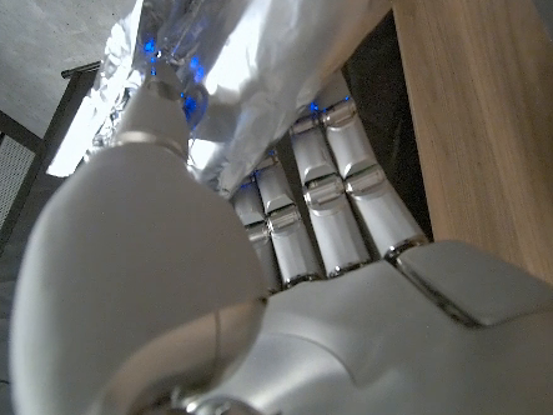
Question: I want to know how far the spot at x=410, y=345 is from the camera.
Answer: ~5.6 cm

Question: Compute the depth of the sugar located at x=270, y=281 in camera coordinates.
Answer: No sugar in view, so I can't say.

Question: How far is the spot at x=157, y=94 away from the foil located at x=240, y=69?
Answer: ~2.9 cm

